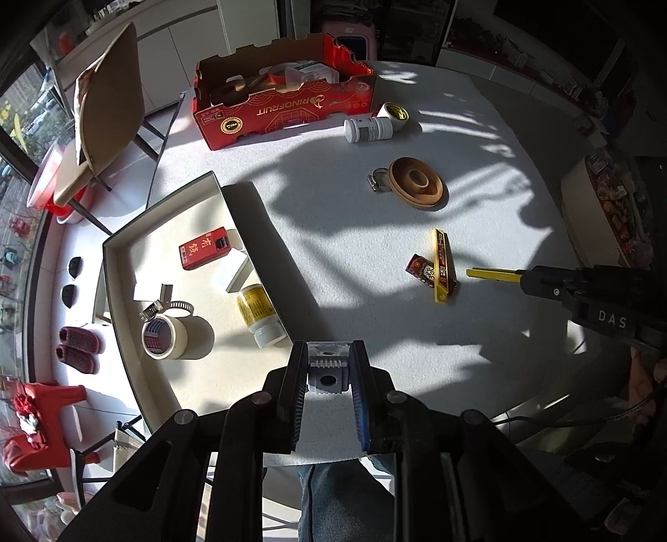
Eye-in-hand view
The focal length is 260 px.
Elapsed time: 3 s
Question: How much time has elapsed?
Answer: 3 seconds

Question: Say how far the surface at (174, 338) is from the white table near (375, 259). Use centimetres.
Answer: 25.7 cm

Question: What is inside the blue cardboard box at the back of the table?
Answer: The box is red, not blue; it holds assorted items.

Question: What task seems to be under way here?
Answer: Small items on a table seem to be getting picked up with grippers and sorted into a tray.

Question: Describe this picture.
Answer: A sunlit white table holds a shallow tray of small items, a red cardboard box and some loose objects, with black grippers reaching in from the bottom and the right.

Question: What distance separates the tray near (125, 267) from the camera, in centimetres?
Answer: 29.9 cm

